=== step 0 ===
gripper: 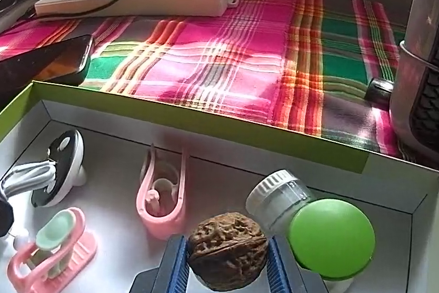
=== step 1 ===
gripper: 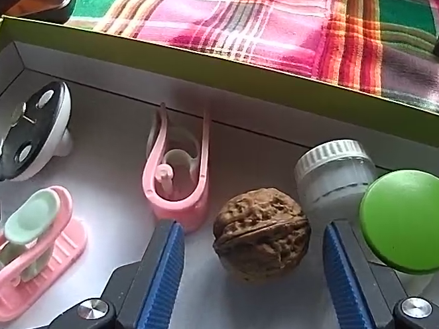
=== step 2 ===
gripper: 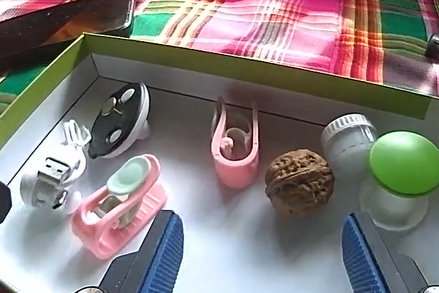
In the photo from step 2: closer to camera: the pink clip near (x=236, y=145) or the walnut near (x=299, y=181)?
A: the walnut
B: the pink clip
A
